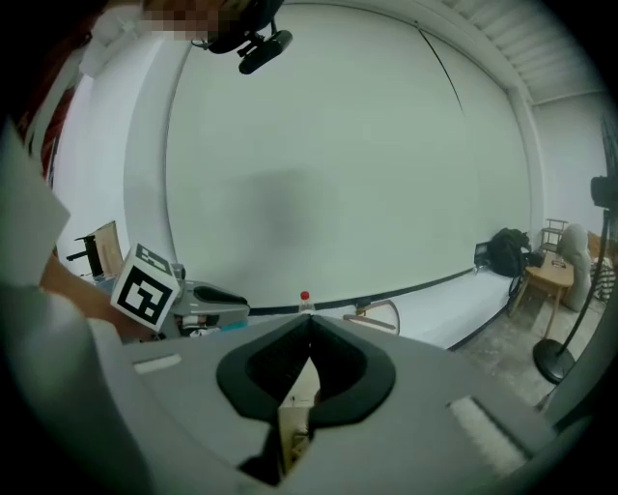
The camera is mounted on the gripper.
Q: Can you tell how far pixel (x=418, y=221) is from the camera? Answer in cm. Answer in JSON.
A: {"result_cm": 58.8}
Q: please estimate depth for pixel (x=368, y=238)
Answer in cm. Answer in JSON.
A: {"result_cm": 58.8}
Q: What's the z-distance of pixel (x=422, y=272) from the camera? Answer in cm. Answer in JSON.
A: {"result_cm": 64.3}
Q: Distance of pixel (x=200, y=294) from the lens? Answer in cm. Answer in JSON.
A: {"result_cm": 20.7}
